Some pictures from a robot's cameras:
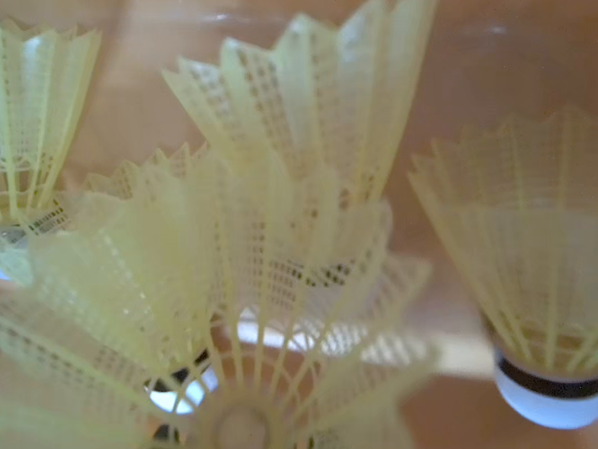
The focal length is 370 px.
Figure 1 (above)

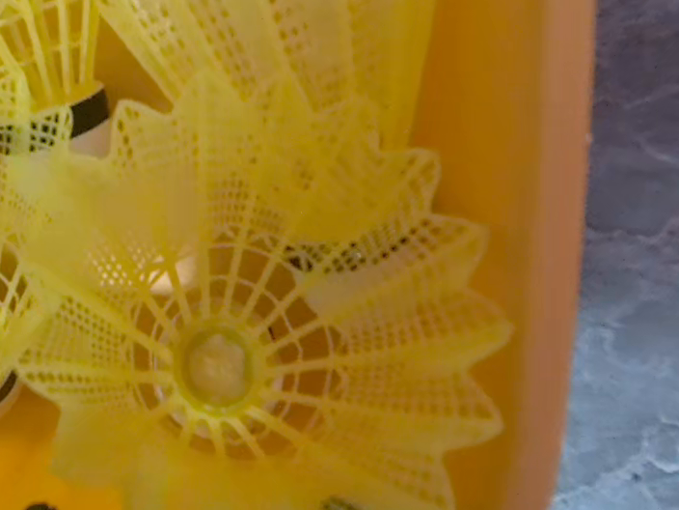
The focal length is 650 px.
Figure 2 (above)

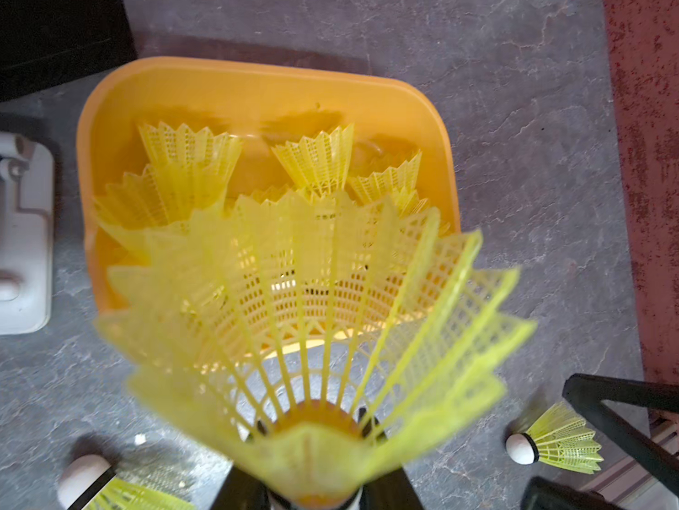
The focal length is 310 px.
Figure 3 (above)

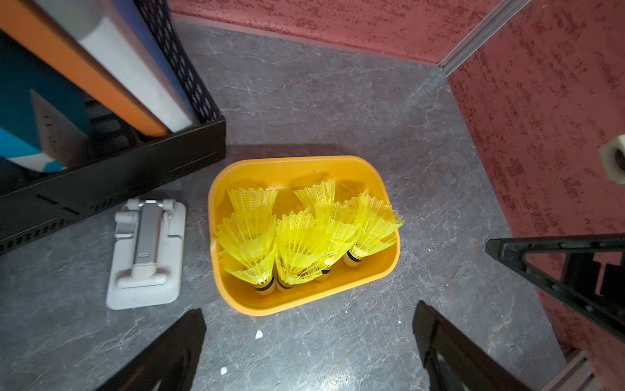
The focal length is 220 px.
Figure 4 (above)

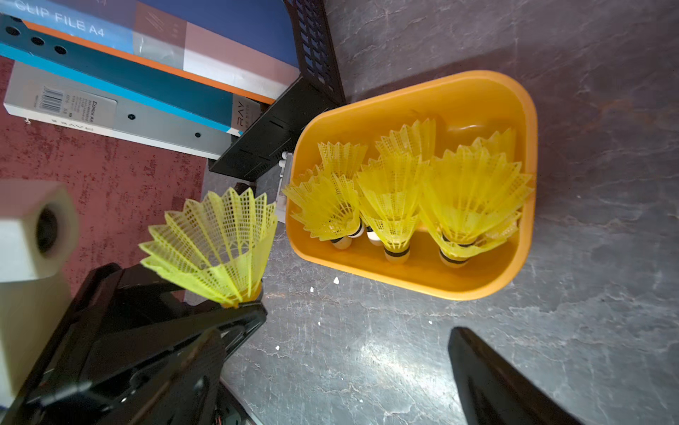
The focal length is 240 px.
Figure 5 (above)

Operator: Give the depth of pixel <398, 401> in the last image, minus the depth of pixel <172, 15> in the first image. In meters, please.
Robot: 0.138 meters
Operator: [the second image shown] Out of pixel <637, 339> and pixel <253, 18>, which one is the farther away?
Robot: pixel <637, 339>
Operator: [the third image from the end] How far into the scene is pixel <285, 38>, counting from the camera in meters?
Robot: 0.264 meters
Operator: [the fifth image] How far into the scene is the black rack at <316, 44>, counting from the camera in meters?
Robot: 0.349 meters
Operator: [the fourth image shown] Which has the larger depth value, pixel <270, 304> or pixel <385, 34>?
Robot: pixel <385, 34>
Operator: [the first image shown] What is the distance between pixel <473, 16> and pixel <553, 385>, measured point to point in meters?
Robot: 0.095 meters
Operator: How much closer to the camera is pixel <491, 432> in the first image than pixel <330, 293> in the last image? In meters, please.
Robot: 0.193 meters
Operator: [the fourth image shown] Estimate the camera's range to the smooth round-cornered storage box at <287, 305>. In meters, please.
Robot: 0.234 meters
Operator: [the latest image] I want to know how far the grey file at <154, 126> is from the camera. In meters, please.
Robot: 0.366 meters
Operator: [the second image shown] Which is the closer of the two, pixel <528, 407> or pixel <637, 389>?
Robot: pixel <528, 407>
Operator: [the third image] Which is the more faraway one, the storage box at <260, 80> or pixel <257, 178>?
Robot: pixel <257, 178>
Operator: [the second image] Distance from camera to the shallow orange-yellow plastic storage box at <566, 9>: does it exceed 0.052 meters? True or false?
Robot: true
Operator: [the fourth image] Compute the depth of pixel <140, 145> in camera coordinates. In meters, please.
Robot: 0.208 meters
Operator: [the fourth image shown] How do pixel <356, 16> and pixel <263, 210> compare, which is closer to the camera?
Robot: pixel <263, 210>
